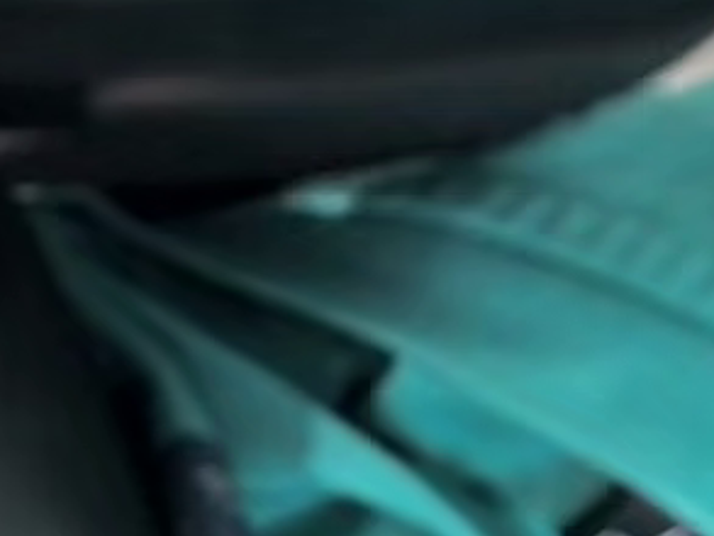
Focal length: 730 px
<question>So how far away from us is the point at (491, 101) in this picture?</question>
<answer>7.5 centimeters</answer>
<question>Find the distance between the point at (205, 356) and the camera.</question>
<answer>8.2 centimeters</answer>
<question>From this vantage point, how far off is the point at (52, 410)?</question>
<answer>6.3 centimeters</answer>
